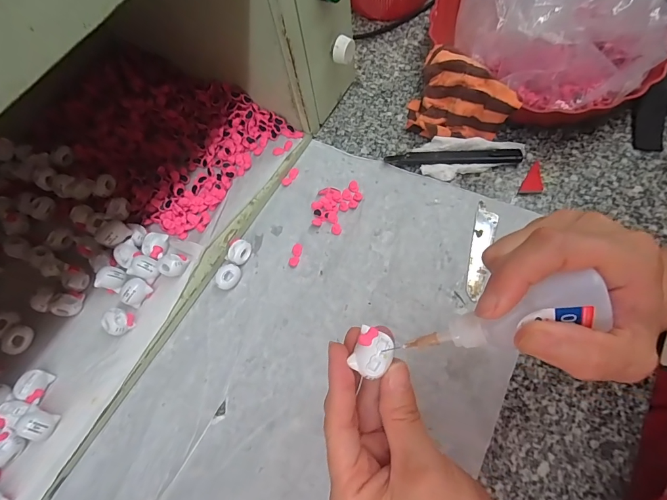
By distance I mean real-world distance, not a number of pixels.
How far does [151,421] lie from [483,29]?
53.9 centimetres

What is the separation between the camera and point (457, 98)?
38.5 centimetres

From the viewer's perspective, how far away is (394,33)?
0.494 metres

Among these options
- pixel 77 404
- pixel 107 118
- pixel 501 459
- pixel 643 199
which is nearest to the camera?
pixel 501 459

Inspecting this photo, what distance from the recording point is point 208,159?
0.406 metres

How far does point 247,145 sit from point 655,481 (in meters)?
0.473

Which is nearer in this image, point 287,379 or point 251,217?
point 287,379

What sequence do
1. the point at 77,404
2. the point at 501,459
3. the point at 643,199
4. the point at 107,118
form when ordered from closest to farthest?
the point at 501,459, the point at 77,404, the point at 643,199, the point at 107,118

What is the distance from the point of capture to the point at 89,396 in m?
0.319

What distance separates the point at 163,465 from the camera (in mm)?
308

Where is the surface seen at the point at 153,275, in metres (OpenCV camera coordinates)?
(-0.169, 0.024, 0.346)

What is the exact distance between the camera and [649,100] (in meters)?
0.398

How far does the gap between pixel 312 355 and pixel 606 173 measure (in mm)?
348

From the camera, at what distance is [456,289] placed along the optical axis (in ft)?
1.125

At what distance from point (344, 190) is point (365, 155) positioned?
0.182 ft

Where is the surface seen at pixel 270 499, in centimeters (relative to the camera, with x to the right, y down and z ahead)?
(-4.9, 19.3, 28.5)

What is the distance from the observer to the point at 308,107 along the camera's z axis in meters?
0.391

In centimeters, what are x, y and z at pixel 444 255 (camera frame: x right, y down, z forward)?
(10.7, 0.5, 35.7)

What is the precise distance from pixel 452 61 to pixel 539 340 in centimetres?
32.6

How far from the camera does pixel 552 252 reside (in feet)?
0.503

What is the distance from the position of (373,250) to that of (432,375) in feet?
0.413

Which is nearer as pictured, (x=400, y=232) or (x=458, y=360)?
(x=458, y=360)

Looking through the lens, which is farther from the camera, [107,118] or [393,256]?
[107,118]
